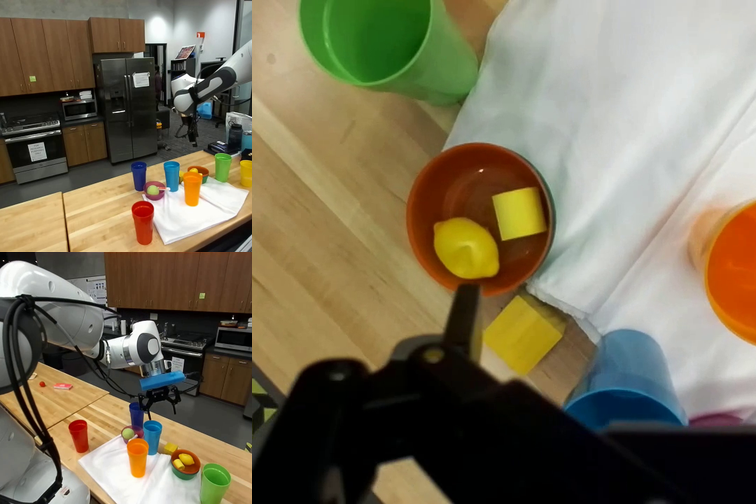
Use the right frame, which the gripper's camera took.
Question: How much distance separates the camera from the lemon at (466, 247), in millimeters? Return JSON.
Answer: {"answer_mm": 405}

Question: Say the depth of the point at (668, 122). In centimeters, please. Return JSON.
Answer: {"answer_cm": 41.0}

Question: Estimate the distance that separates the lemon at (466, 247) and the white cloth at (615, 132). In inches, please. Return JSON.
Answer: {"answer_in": 6.2}

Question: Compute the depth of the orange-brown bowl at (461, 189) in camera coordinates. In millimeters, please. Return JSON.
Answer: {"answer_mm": 449}

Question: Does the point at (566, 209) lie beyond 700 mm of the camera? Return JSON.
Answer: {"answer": false}

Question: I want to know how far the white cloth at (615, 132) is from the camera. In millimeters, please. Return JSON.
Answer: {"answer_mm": 421}

